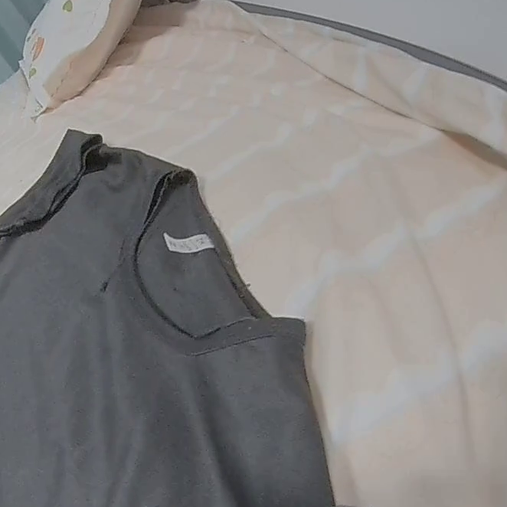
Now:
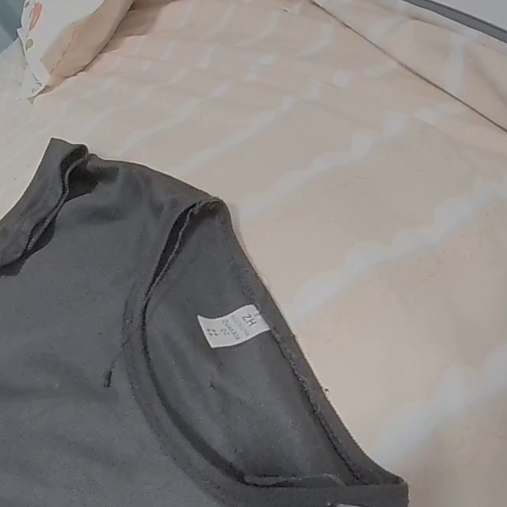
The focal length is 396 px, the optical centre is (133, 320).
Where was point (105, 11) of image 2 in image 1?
[97, 45]
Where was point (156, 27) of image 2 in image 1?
[140, 58]
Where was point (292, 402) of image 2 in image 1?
[227, 287]
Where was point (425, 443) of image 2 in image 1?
[314, 299]
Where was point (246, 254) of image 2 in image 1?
[205, 205]
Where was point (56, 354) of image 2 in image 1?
[60, 289]
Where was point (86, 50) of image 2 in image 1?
[82, 78]
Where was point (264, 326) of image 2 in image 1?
[210, 244]
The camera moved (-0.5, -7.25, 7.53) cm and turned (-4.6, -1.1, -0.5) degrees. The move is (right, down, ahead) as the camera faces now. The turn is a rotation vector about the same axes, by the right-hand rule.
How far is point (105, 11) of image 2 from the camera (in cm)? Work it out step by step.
Match in image 1: (97, 45)
Lens distortion: too large to triangulate
Estimated depth: about 44.8 cm
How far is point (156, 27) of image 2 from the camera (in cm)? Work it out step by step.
Match in image 1: (140, 58)
Lens distortion: too large to triangulate
Estimated depth: about 46.4 cm
